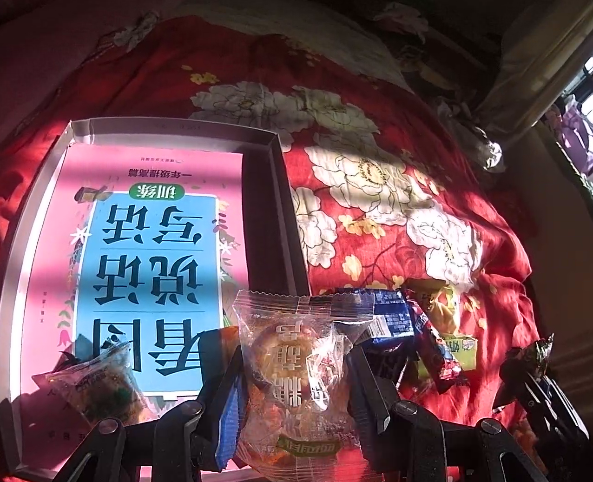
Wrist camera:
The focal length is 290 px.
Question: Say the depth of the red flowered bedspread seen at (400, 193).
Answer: 0.357 metres

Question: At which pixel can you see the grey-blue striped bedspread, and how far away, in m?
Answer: Not in this picture

